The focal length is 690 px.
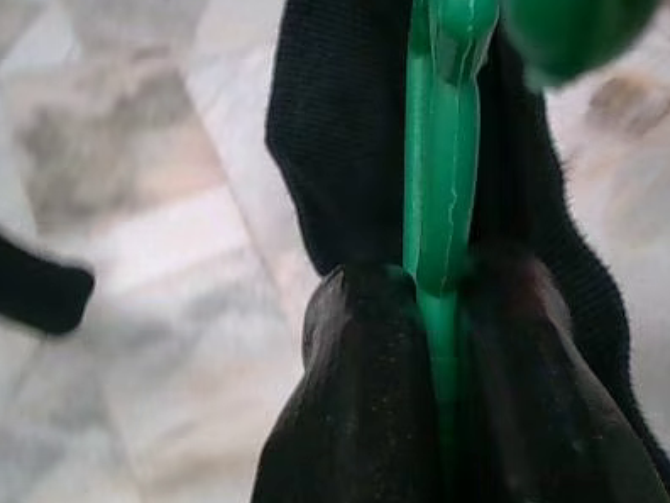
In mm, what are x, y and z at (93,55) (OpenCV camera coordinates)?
(-399, -327, 1158)

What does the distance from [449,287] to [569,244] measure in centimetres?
3.8

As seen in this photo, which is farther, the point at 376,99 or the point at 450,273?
the point at 376,99

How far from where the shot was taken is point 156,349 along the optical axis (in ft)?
3.082

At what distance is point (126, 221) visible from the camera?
3.360 feet

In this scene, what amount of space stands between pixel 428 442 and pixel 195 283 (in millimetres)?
916

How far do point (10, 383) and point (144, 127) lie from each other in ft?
1.374

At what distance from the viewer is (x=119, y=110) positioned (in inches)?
43.27

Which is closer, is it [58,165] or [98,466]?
[98,466]

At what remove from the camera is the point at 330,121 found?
11.8 centimetres

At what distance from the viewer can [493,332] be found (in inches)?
2.77

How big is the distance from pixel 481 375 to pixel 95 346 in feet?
3.197

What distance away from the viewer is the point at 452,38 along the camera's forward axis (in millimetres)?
76

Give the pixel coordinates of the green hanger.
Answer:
[440, 146]

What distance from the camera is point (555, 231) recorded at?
109 millimetres

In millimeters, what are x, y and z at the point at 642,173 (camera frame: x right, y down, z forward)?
(378, -96, 815)

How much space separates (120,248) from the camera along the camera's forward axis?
1011 millimetres

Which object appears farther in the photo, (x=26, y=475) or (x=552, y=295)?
(x=26, y=475)
